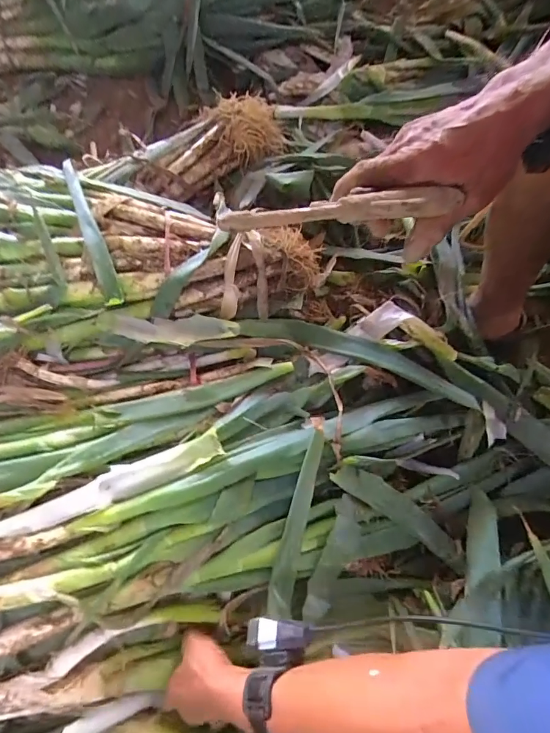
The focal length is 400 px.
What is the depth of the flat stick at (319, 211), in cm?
26.3
